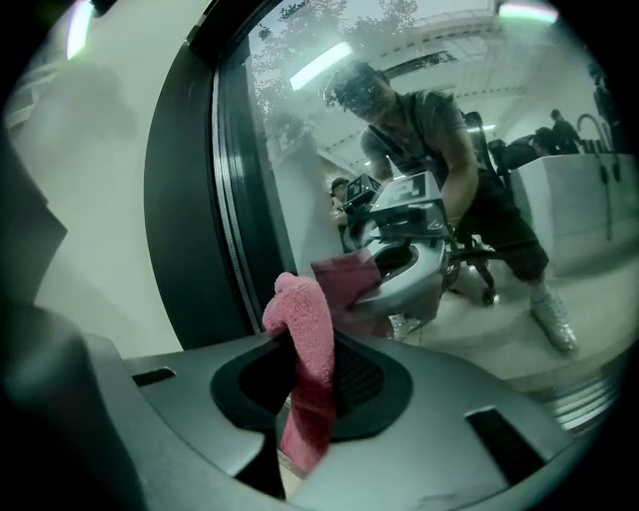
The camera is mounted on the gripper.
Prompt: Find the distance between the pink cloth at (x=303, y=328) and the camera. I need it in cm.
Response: 7.6

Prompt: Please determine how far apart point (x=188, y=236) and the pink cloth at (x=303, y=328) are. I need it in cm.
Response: 17.3

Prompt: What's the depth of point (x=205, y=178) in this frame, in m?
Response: 0.167

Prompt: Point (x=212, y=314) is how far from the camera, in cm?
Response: 15.6

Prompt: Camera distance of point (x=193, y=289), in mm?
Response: 144

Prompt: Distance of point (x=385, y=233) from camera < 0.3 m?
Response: Yes

